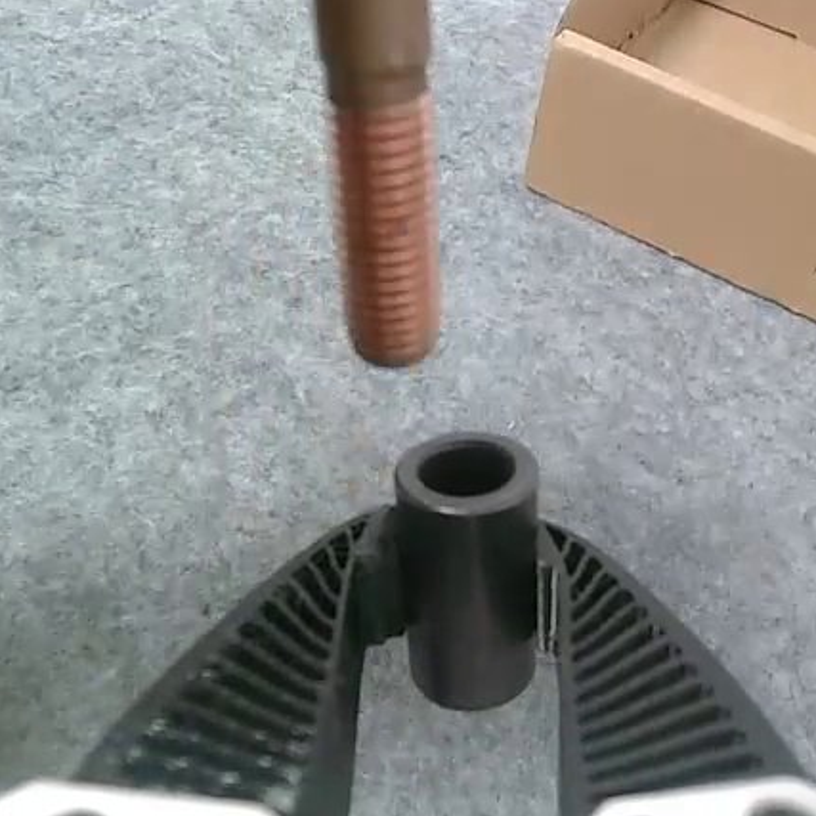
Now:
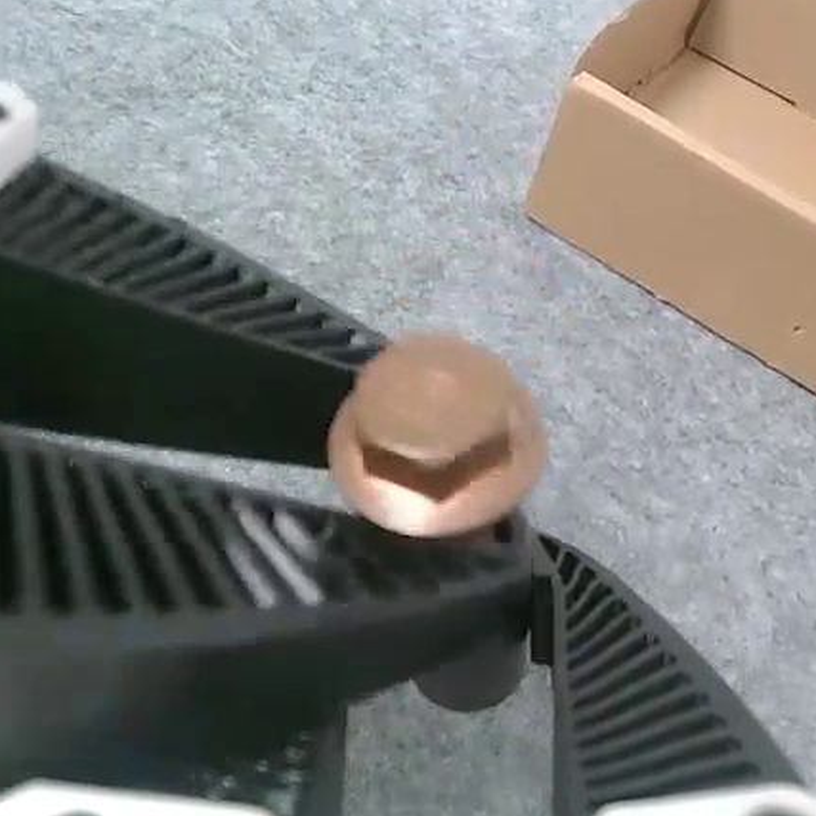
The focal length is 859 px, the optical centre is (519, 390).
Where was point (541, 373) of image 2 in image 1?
[557, 346]
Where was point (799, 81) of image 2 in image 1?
[799, 12]
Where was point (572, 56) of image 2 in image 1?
[558, 17]
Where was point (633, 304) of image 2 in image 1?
[645, 265]
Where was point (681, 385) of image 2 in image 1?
[703, 341]
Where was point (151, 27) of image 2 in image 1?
[132, 45]
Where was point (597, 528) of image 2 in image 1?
[629, 498]
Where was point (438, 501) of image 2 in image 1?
moved
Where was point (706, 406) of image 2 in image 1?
[731, 360]
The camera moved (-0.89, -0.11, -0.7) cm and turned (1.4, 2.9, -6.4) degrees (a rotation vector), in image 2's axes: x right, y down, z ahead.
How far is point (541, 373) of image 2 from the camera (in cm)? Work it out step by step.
Same point in image 1: (557, 346)
Lens distortion: small
With the camera's turn undone = (557, 346) rotated by (-1.4, -2.9, 6.4) degrees = (517, 369)
Parallax in x = 517 − 541 = -24 px
Pixels from centre = 517 − 519 = -2 px
Depth = (focal length × move right − pixels from centre × move ahead) ÷ parallax = (859 × (-0.89) − (-2) × (-0.7)) ÷ (-24) = (-764.51 − 1.4) ÷ (-24) = -765.91 ÷ (-24) = 31.9 cm
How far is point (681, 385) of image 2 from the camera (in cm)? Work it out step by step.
Same point in image 1: (703, 341)
Lens distortion: small
With the camera's turn undone = (703, 341) rotated by (-1.4, -2.9, 6.4) degrees = (661, 381)
Parallax in x = 661 − 681 = -20 px
Pixels from centre = 661 − 519 = 142 px
Depth = (focal length × move right − pixels from centre × move ahead) ÷ parallax = (859 × (-0.89) − 142 × (-0.7)) ÷ (-20) = (-764.51 − (-99.4)) ÷ (-20) = -665.11 ÷ (-20) = 33.3 cm
